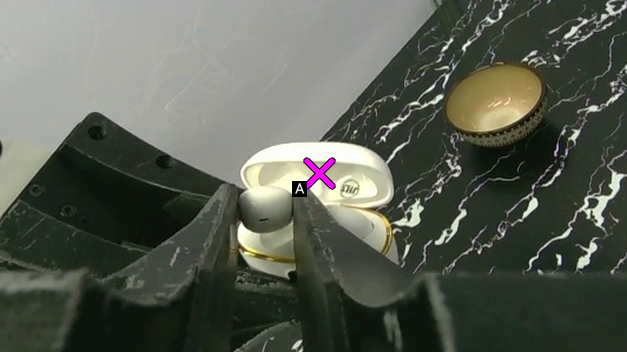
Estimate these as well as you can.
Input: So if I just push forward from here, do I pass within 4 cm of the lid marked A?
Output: Yes.
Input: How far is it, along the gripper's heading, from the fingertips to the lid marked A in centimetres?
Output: Roughly 0.8 cm.
